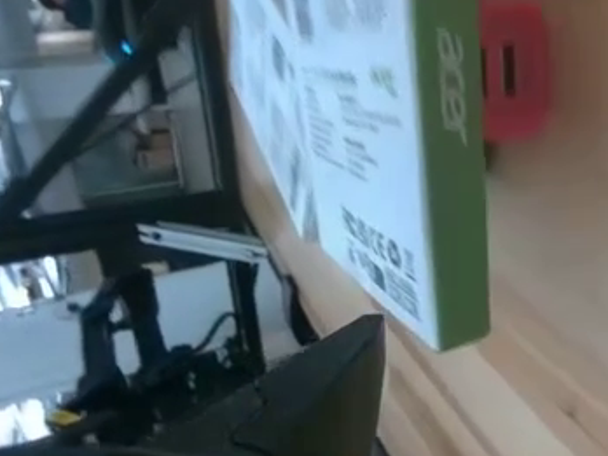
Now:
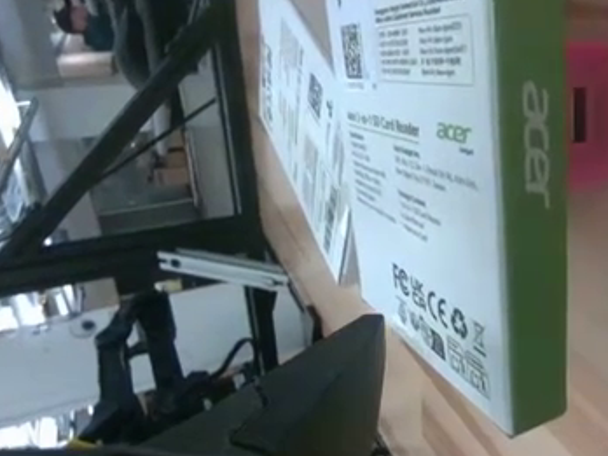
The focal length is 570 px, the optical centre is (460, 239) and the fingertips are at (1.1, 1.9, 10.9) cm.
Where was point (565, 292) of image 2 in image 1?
[484, 220]
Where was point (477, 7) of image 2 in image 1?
out of view
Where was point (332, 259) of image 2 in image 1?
[298, 218]
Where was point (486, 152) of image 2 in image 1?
[407, 92]
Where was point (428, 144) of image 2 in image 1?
[364, 90]
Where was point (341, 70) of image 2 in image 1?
[295, 29]
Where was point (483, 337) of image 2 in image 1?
[412, 263]
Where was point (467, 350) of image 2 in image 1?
[401, 278]
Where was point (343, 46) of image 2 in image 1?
[294, 5]
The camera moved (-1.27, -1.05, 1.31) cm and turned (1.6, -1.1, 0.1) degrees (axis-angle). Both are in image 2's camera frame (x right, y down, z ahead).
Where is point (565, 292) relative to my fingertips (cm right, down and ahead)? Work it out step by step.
In image 1: (484, 220)
Lens distortion: small
Without the rotation = (484, 220) rotated by (-1.6, 1.1, -0.1) degrees = (495, 236)
Shift in x = 495 - 565 = -70 px
Pixels from centre = 495 - 460 = 35 px
Depth = (focal length * move right - pixels from centre * move ahead) / shift = (570 * (-1.27) - 35 * 1.31) / (-70) = (-723.9 - 45.85) / (-70) = -769.75 / (-70) = 11.0 cm
Right of the camera = (x - centre x) * depth / focal length = (565 - 460) * 11.0 / 570 = 2.0 cm
Down from the camera = (y - centre y) * depth / focal length = (292 - 239) * 11.0 / 570 = 1.0 cm
From the fingertips = (right, down, depth) - fingertips = (2.0, 1.0, 11.0) - (1.1, 1.9, 10.9) = (0.9, -0.9, 0.1) cm
If I closed now, would that point be between the fingertips? yes
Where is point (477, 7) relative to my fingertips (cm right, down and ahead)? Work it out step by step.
In image 1: out of view, so can't triangulate
Estimated depth ≈ 9.1 cm
Right of the camera = (x - centre x) * depth / focal length = (477 - 460) * 9.1 / 570 = 0.3 cm
Down from the camera = (y - centre y) * depth / focal length = (7 - 239) * 9.1 / 570 = -3.7 cm
From the fingertips = (right, down, depth) - fingertips = (0.3, -3.7, 9.1) - (1.1, 1.9, 10.9) = (-0.8, -5.6, -1.8) cm
If I closed now, would that point be between the fingertips? no
